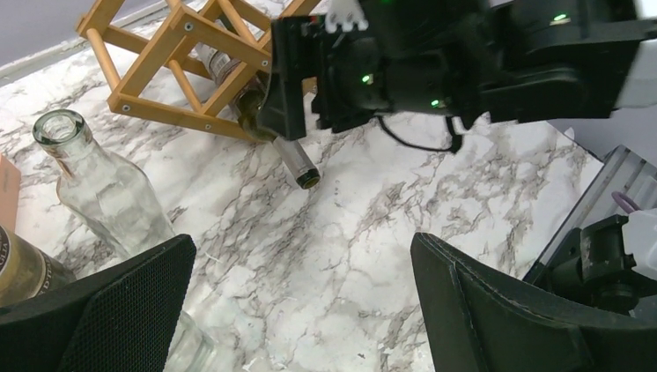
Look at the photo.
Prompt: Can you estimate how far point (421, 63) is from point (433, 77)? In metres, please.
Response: 0.013 metres

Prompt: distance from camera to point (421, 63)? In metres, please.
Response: 0.257 metres

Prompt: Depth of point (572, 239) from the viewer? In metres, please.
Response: 0.556 metres

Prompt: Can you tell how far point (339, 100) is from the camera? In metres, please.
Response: 0.328 metres

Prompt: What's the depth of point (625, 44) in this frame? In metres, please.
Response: 0.198 metres

